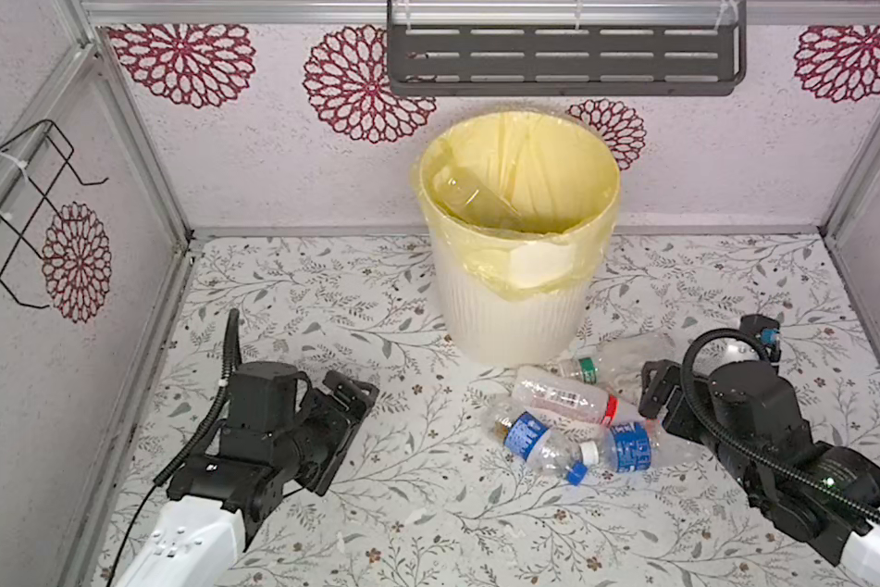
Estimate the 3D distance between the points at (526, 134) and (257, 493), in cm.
62.6
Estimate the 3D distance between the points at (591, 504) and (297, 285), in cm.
59.6
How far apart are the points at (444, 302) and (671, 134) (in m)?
0.468
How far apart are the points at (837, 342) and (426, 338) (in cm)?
65.2
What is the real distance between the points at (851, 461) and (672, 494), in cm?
39.0
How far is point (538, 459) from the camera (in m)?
0.948
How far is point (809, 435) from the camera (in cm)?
59.2
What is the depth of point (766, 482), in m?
0.579
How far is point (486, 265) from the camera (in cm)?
85.3
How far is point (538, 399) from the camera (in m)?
0.963
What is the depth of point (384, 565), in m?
0.864
